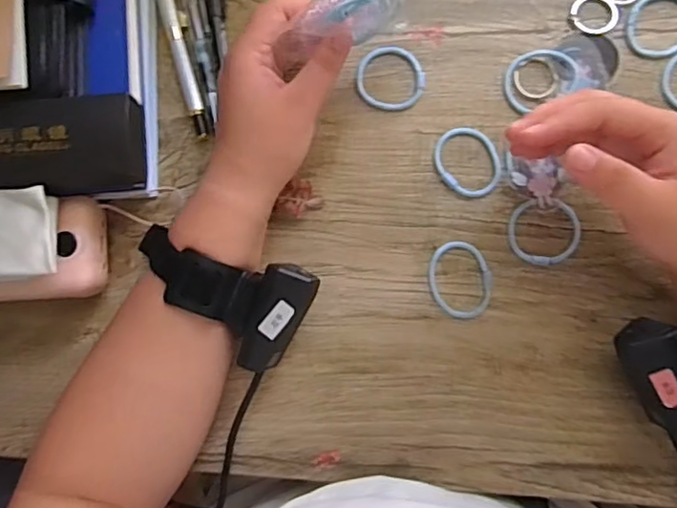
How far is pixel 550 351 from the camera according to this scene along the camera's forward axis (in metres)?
0.418

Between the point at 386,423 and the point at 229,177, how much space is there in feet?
0.653

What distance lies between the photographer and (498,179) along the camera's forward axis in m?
0.426

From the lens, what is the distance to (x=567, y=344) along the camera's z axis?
1.367 feet

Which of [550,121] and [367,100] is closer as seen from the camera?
[550,121]

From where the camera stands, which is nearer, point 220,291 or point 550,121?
point 550,121

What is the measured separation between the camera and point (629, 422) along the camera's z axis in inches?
16.09

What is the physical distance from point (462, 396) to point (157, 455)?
20.5cm

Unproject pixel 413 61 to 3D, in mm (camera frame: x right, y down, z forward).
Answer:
(54, -138, 435)

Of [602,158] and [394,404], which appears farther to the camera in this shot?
[394,404]

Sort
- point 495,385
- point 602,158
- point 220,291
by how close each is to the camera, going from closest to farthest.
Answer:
1. point 602,158
2. point 220,291
3. point 495,385

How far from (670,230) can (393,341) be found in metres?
0.186

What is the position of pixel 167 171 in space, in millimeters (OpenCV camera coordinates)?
(-126, -61, 442)

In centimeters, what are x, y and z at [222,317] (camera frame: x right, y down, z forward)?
(-7.4, 4.0, 38.1)

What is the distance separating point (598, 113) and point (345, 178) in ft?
0.571

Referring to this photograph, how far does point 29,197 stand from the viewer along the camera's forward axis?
380mm

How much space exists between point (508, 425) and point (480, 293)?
0.092 m

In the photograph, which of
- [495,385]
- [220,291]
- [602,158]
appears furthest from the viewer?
[495,385]

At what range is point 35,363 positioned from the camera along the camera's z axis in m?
0.439

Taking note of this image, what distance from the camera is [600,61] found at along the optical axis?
1.400ft

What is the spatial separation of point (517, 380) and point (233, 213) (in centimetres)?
22.3

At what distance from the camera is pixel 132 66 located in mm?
419

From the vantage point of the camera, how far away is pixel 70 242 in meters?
0.403
